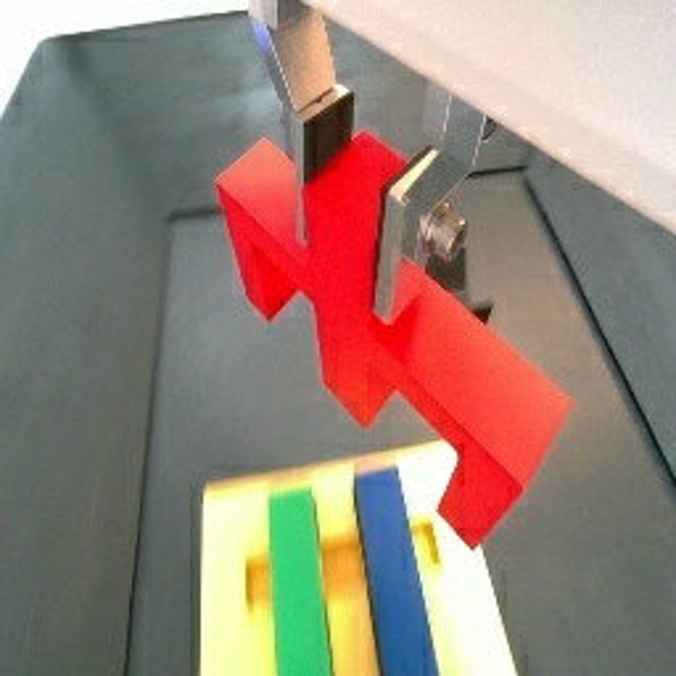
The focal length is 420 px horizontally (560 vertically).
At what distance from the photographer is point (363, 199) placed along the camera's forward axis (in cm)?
14.0

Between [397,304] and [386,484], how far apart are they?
21.9 cm

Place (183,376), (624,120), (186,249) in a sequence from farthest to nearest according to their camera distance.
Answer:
(186,249) > (183,376) > (624,120)

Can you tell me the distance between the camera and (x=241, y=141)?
23.63 inches

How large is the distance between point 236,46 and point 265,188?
1.571 feet

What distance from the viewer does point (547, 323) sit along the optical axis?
1.668 feet

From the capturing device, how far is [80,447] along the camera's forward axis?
1.260ft

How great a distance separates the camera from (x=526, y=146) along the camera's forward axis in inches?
26.08

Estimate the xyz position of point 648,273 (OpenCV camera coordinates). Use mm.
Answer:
(370, -59, 475)

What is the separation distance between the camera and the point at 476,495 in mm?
158

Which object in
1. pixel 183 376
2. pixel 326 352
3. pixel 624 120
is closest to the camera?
pixel 624 120

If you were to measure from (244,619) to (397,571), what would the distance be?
12.2 centimetres

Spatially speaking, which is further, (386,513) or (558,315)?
(558,315)

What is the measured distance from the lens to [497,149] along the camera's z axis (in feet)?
2.182

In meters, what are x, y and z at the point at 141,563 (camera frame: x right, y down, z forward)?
(-0.180, 0.160, 0.392)

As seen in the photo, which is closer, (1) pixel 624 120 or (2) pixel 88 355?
(1) pixel 624 120

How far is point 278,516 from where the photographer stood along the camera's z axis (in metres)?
0.327

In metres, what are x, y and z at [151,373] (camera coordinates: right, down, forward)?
(-0.212, 0.029, 0.489)

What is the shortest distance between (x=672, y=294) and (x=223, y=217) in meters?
0.568

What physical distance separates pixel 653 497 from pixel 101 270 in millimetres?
616

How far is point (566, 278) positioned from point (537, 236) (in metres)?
0.064

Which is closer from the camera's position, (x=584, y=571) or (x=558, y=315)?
(x=584, y=571)

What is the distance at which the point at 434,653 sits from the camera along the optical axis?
0.925 ft
